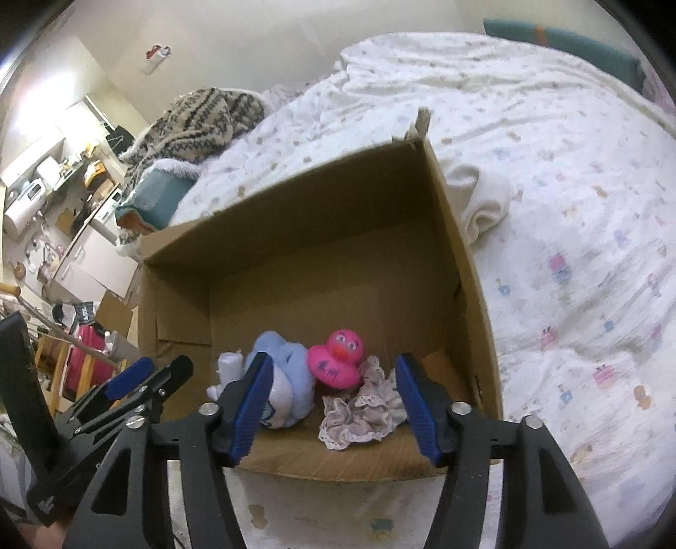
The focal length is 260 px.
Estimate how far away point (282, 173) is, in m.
0.52
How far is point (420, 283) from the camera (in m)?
0.21
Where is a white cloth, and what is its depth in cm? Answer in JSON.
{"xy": [369, 416], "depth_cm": 16.5}
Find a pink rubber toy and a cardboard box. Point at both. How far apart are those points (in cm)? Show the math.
Pink rubber toy: pixel (334, 361), depth ≈ 18.7 cm
Cardboard box: pixel (358, 243), depth ≈ 24.1 cm
Gap across the image ≈ 10.0 cm
Depth gap = 24.1 - 18.7 = 5.4 cm
Total distance = sqrt(gap across the image^2 + depth gap^2) = sqrt(10.0^2 + 5.4^2) = 11.4 cm
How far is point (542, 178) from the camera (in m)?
0.22
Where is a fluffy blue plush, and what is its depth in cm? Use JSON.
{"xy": [287, 355], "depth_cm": 20.7}
